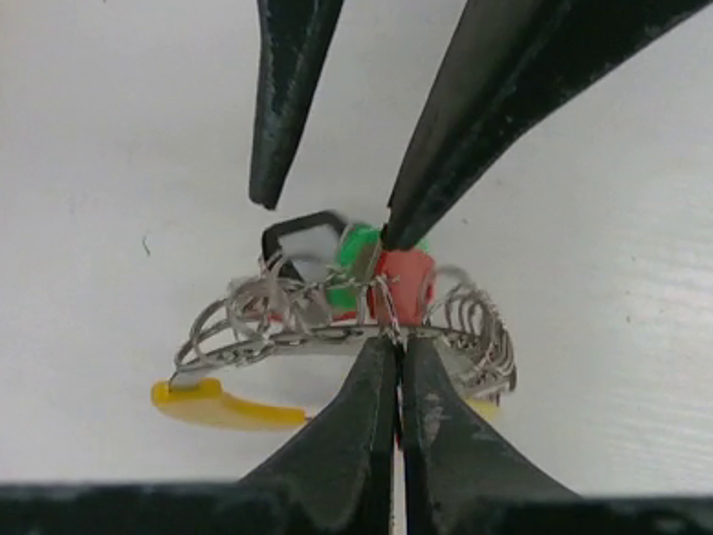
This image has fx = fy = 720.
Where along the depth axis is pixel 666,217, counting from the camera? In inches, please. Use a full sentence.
The distance between the lens and pixel 666,217 is 10.2 inches.
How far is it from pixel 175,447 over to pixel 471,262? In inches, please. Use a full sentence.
The vector from pixel 175,447 to pixel 471,262 has a length of 5.4 inches.
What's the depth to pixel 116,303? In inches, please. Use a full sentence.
Pixel 116,303 sits 12.1 inches from the camera.
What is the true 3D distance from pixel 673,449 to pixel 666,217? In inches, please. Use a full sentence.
The distance from pixel 673,449 to pixel 666,217 is 3.3 inches.
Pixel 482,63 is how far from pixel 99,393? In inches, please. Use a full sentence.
The Euclidean distance from pixel 99,393 to pixel 482,63 measures 9.9 inches.
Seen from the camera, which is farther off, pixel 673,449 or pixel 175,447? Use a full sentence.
When pixel 673,449 and pixel 175,447 are compared by camera distance, the farther is pixel 175,447.
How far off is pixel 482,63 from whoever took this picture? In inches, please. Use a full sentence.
Looking through the camera, pixel 482,63 is about 3.7 inches away.
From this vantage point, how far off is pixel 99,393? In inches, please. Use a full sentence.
The depth at pixel 99,393 is 11.9 inches.
